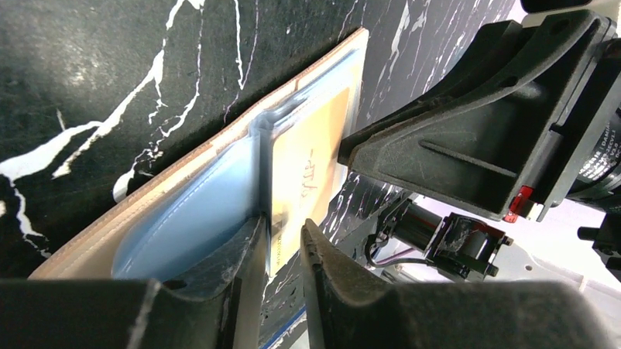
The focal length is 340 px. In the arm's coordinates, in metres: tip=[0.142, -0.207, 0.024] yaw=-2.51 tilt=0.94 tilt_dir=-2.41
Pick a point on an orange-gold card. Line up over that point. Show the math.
Orange-gold card: pixel (305, 148)
Spot straight below the gripper: (276, 218)
Gap right in the picture: about 0.022 m
Gap up in the picture: about 0.026 m
Picture right, in the arm's axes = (cos(yaw), sin(yaw)) = (cos(-2.51), sin(-2.51)) = (-0.807, -0.590)
Picture up, in the arm's axes = (-sin(yaw), cos(yaw)) = (0.590, -0.807)
Move = gap right * picture right + gap up * picture up = 0.022 * (-0.807, -0.590) + 0.026 * (0.590, -0.807) = (-0.002, -0.034) m
Goal = tip + move = (0.142, -0.207) + (-0.002, -0.034) = (0.140, -0.241) m
Length of the move = sqrt((-0.002)^2 + (-0.034)^2) = 0.034 m
Already lined up (within 0.02 m)? 0.034 >= 0.02, so no
